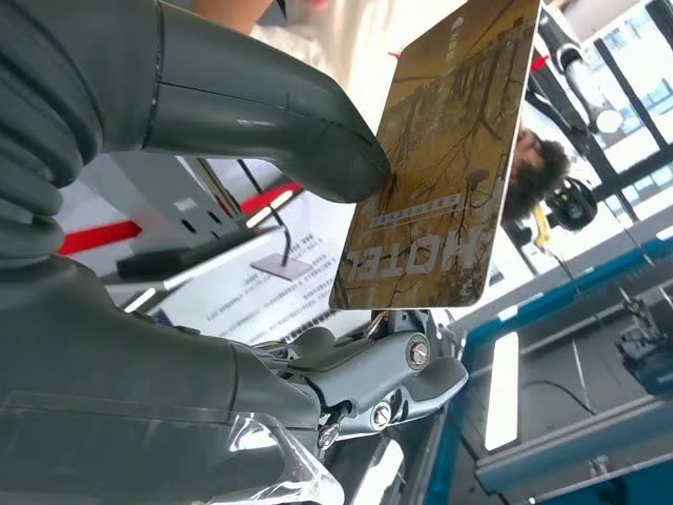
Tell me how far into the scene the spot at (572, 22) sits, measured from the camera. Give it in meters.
2.359 m
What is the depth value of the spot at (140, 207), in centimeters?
116.2 cm
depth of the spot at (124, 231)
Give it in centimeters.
117.1 cm
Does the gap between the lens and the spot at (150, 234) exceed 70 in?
no
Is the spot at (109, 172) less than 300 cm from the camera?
yes
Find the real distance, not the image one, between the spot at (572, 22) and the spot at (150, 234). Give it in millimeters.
2424 mm
